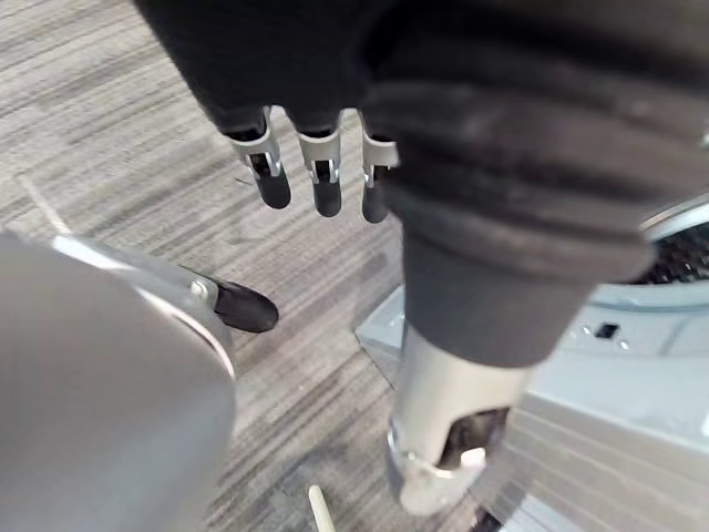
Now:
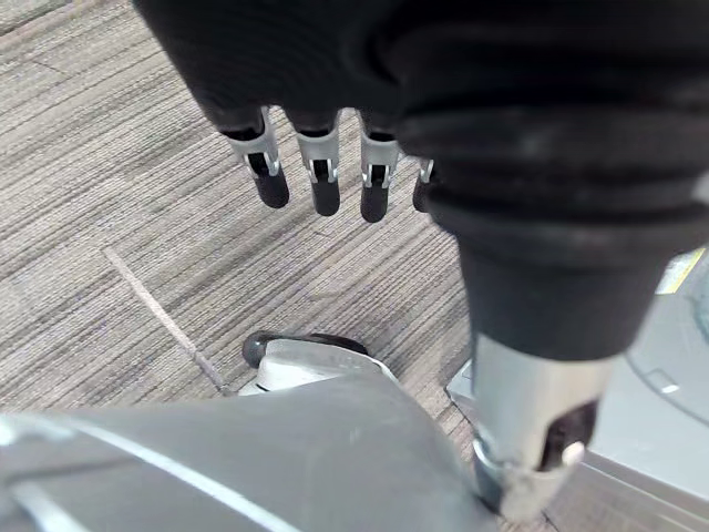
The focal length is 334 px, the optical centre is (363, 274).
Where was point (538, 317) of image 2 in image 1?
on the gripper
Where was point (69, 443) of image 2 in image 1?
out of view
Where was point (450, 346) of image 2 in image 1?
[364, 298]
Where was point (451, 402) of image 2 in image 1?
[361, 348]
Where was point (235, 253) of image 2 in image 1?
[152, 191]
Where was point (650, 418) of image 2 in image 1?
hidden
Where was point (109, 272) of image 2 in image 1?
[22, 198]
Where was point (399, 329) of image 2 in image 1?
[316, 279]
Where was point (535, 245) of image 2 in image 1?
on the gripper
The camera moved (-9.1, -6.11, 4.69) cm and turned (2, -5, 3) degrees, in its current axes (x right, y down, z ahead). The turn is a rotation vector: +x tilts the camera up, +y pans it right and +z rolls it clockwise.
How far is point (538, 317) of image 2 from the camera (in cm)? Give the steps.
In image 1: it moves with the camera, so can't triangulate
Depth ~ 6.3 cm
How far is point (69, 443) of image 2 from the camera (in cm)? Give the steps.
In image 1: out of view, so can't triangulate
Depth ~ 15.3 cm
